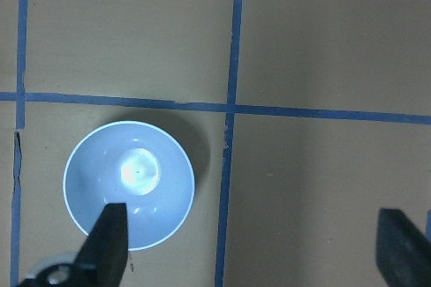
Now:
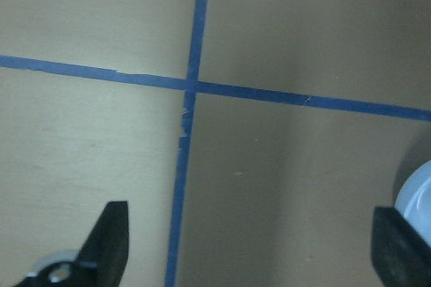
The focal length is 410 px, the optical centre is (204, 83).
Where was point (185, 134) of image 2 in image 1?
[227, 146]
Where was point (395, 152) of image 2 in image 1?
[389, 149]
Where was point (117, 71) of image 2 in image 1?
[175, 102]
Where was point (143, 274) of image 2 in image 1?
[202, 263]
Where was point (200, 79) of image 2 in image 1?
[237, 102]
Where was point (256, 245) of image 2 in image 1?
[290, 232]
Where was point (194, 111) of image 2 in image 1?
[234, 128]
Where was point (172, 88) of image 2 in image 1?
[217, 111]
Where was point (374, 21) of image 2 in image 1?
[361, 52]
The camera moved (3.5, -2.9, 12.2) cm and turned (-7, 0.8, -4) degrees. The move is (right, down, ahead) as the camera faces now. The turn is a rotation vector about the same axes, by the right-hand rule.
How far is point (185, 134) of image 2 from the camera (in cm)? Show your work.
Same point in image 1: (227, 146)
Lens distortion: small
With the camera's turn undone = (227, 146) rotated by (7, -0.8, 4) degrees = (218, 97)
Parallax in y = 97 - 134 = -37 px
Pixels from centre = 97 - 83 = 14 px
Depth = (focal length × move down - pixels from centre × move ahead) / parallax = (410 × (-2.9) - 14 × 12.2) / (-37) = (-1189 - 170.8) / (-37) = -1359.8 / (-37) = 36.8 cm
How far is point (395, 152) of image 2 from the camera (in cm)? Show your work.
Same point in image 1: (389, 149)
Lens distortion: small
With the camera's turn undone = (389, 149) rotated by (7, -0.8, 4) degrees = (376, 110)
Parallax in y = 110 - 152 = -42 px
Pixels from centre = 110 - 83 = 27 px
Depth = (focal length × move down - pixels from centre × move ahead) / parallax = (410 × (-2.9) - 27 × 12.2) / (-42) = (-1189 - 329.4) / (-42) = -1518.4 / (-42) = 36.2 cm
